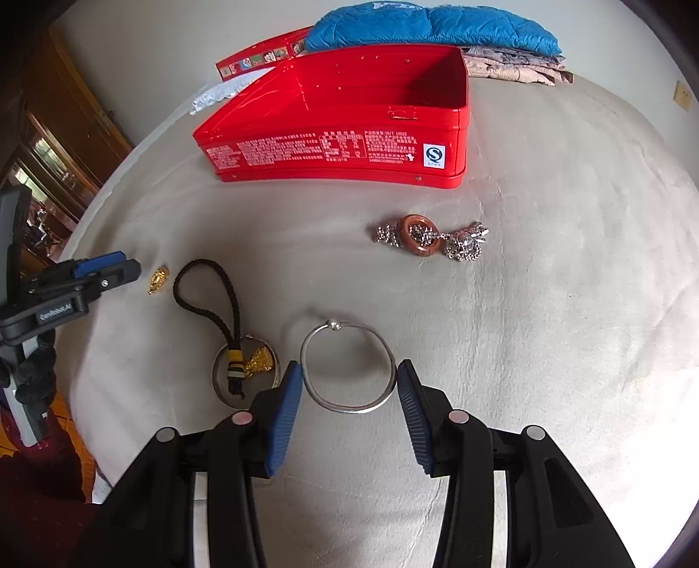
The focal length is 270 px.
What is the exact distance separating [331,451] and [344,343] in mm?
60

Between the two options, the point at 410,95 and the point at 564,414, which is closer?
the point at 564,414

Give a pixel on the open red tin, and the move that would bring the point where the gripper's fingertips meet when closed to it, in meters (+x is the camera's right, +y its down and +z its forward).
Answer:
(345, 153), offset (-0.004, -0.145, 0.052)

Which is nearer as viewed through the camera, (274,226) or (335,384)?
(335,384)

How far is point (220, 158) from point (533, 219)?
27.8 cm

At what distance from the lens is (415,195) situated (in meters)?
0.184

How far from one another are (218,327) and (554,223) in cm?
25.6

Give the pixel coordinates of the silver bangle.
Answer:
(348, 366)

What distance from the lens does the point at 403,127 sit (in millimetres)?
146

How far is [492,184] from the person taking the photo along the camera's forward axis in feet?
0.578

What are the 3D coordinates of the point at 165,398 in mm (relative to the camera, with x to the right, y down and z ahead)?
(-137, 74, 155)

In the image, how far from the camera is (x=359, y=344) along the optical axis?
147 mm

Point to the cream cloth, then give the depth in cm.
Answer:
(546, 306), 13.0 cm

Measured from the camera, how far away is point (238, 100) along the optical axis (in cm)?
23.2

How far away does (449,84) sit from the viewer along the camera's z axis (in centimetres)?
25.2

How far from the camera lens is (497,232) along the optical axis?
0.158m

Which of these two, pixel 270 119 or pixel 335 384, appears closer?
pixel 335 384

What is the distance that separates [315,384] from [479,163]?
0.696 ft

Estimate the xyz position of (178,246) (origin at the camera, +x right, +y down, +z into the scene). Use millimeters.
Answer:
(-166, -50, 220)

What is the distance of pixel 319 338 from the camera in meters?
0.153
